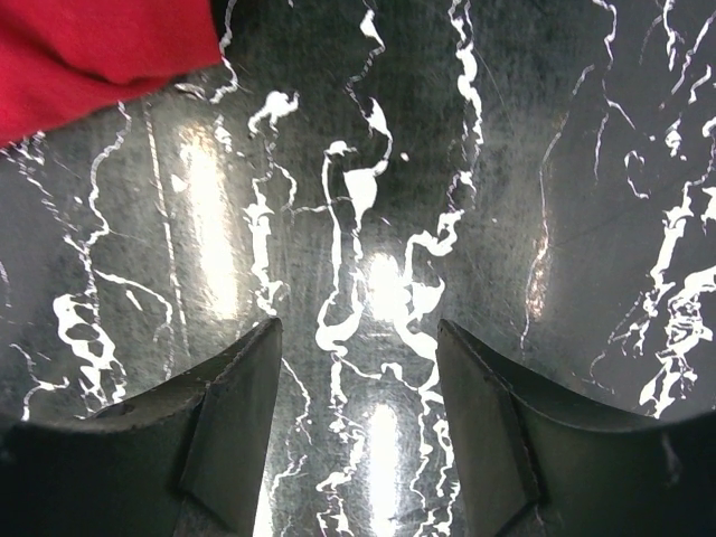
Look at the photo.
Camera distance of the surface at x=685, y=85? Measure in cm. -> I'd estimate 17.5 centimeters.
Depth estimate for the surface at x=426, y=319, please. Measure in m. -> Approximately 0.218 meters.
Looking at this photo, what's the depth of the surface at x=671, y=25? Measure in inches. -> Somewhere near 6.6 inches.
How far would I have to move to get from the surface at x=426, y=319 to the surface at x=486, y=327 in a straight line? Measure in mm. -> Just about 30 millimeters.
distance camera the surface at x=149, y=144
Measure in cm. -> It's roughly 18.3 centimeters from the lens.
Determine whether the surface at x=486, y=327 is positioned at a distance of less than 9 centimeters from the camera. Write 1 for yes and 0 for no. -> 0
